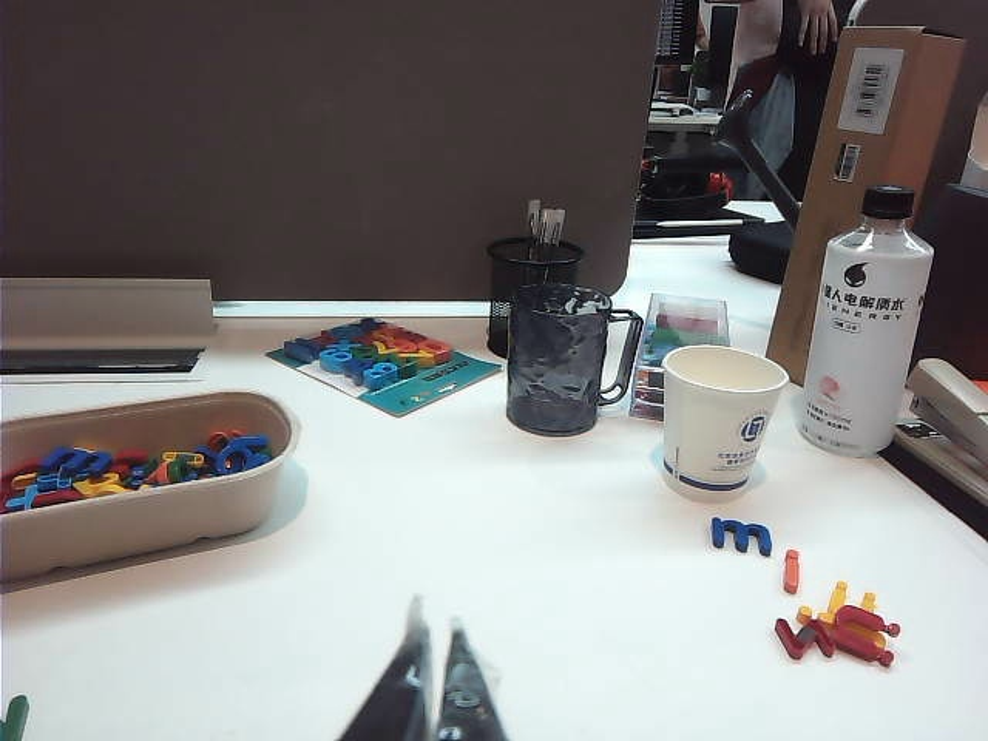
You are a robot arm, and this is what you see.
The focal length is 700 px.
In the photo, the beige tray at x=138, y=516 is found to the left of the gripper.
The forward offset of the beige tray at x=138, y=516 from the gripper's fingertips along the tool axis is 20.4 centimeters.
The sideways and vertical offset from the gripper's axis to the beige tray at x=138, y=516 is 18.3 centimeters left and 17.3 centimeters down.
